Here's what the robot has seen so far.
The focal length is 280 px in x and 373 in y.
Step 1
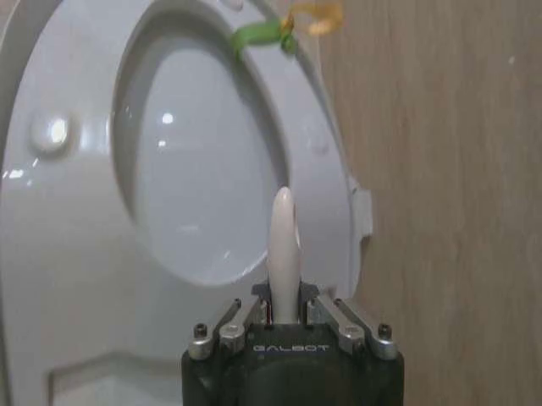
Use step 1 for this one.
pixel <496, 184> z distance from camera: 48.8 cm.
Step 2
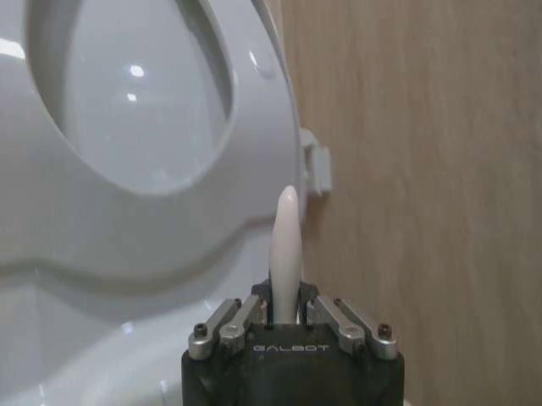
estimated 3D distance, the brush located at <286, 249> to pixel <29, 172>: 23.4 cm.
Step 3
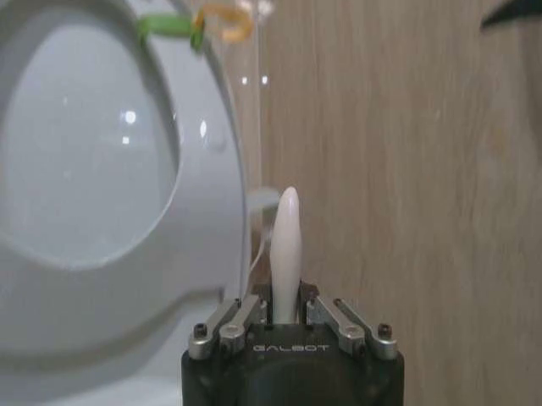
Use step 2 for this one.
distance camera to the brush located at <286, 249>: 17.9 cm.
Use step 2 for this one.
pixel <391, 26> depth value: 58.7 cm.
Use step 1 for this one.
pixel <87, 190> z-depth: 25.7 cm.
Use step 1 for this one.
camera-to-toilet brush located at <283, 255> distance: 17.8 cm.
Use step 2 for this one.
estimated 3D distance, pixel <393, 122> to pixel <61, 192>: 58.7 cm.
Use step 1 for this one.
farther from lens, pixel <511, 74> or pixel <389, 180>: Pixel <389, 180>.
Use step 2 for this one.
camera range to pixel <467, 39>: 47.1 cm.
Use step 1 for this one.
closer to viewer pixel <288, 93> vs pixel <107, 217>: Pixel <107, 217>.
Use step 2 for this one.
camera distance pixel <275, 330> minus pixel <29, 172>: -10.5 cm.
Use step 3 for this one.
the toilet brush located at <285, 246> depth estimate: 18.0 cm.
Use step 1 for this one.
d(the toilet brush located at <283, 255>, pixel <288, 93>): 26.4 cm.
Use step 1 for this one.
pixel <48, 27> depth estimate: 30.5 cm.
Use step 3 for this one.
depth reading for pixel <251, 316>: 14.6 cm.
